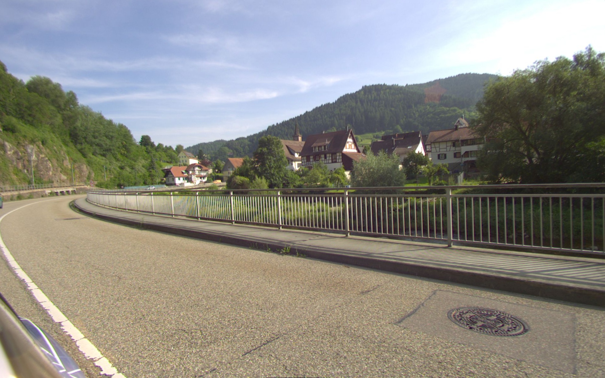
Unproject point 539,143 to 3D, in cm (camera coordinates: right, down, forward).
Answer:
(2771, -498, 3604)

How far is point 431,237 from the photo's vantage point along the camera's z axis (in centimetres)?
646

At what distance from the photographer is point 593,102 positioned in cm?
3301

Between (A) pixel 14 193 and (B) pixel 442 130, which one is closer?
(A) pixel 14 193

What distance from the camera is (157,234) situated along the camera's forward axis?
10.8m

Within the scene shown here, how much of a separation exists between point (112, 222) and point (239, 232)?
9989 millimetres

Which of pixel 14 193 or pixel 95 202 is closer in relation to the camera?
pixel 95 202

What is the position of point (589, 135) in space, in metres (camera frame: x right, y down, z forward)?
(29.50, -5.20, 31.86)

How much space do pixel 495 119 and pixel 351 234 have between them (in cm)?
3674

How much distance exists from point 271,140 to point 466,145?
139 ft

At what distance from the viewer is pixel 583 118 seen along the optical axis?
29575 mm

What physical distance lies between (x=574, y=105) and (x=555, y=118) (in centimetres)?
176

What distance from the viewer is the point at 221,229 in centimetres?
999

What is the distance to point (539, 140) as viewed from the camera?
102 ft

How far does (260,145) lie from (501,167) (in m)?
44.1

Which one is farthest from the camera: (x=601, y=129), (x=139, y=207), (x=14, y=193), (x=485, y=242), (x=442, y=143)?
(x=442, y=143)

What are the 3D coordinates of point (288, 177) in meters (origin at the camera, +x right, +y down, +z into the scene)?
(-1.84, -2.05, 64.61)

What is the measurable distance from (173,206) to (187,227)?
3.78 meters

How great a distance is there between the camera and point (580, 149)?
3716cm

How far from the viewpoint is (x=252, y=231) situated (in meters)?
9.13

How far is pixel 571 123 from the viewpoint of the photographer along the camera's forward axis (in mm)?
28985

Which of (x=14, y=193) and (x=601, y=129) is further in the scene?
(x=14, y=193)

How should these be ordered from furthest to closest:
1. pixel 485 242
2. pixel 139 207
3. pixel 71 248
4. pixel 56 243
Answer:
pixel 139 207
pixel 56 243
pixel 71 248
pixel 485 242
